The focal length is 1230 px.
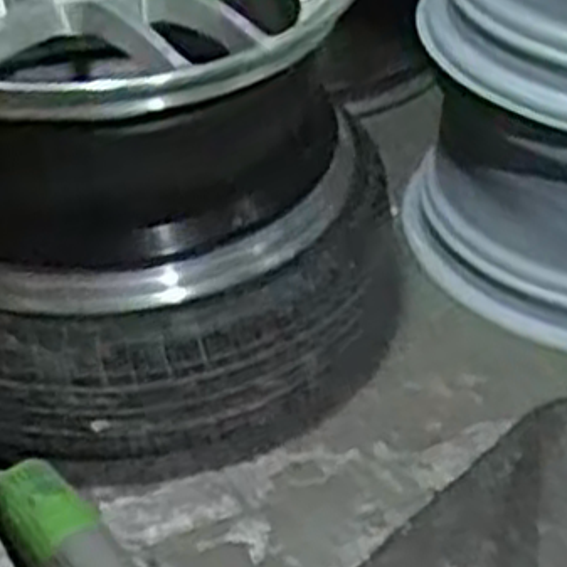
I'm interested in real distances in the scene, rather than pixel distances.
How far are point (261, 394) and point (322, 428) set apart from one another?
0.240 feet

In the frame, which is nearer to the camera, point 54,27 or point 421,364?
point 54,27

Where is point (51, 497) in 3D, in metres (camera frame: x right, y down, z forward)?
(-0.176, 0.162, 0.942)

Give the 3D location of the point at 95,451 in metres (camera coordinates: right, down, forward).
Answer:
(-0.156, 0.139, 1.026)

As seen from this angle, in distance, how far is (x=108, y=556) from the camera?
2.936 ft

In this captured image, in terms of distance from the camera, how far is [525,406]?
3.605 ft

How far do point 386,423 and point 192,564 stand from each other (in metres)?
0.22

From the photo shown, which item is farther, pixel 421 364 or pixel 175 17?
pixel 421 364

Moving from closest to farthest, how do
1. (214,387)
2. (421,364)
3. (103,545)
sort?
(103,545)
(214,387)
(421,364)

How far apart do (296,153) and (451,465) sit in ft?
0.96

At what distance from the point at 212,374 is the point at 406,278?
0.33 meters

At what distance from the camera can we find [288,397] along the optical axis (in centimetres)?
106.2

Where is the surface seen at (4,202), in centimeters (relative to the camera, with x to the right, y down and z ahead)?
(-21.2, -6.1, 93.0)

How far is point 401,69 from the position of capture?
154.8 centimetres

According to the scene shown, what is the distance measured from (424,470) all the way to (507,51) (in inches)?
15.07

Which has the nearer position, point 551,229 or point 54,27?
point 54,27

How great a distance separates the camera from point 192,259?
98.3 centimetres

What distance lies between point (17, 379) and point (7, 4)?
296mm

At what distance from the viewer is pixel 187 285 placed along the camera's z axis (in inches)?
38.75

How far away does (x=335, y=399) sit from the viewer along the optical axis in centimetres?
109.5

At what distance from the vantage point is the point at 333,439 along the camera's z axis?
1.06m

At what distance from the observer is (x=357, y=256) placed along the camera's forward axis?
41.43 inches

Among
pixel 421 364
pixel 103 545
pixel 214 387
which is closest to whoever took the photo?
pixel 103 545
